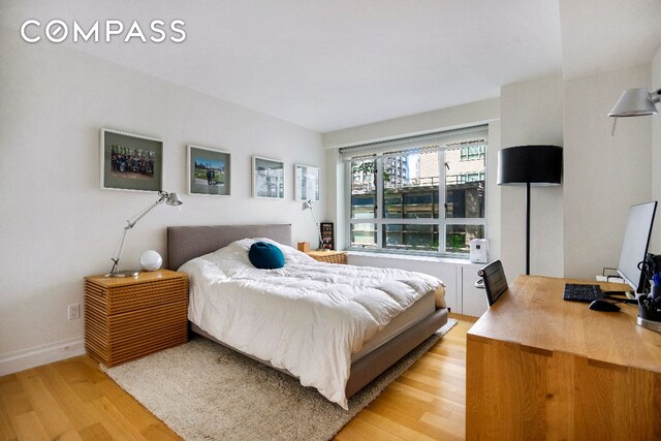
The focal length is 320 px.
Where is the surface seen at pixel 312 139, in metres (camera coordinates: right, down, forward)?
(-0.29, -1.29, 5.05)

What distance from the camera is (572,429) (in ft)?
3.06

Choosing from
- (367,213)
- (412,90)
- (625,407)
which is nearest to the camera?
(625,407)

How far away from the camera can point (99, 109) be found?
9.14 ft

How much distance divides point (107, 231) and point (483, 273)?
3027 millimetres

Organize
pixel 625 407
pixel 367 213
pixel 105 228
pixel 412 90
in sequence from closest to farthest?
1. pixel 625 407
2. pixel 105 228
3. pixel 412 90
4. pixel 367 213

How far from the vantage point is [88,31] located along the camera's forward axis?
2422 millimetres

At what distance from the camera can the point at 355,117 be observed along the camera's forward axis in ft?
14.5

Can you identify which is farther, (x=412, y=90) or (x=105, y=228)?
(x=412, y=90)

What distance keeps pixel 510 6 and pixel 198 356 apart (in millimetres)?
3401

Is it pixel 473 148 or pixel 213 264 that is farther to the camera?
pixel 473 148

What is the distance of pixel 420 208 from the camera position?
15.0ft

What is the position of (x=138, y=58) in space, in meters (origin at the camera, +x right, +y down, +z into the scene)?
(-1.69, -1.43, 2.80)

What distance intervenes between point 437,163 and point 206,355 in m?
3.64

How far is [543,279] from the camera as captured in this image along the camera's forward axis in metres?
2.15

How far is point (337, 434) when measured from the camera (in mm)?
1674

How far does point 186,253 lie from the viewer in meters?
3.26

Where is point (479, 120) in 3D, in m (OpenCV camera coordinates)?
(1.79, -1.20, 3.79)

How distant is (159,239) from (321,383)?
7.50 ft

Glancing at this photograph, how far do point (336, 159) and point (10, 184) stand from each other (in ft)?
12.6

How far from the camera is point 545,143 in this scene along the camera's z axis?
318 cm

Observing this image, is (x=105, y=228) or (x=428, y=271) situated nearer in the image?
(x=105, y=228)

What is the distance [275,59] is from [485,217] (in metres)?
3.03
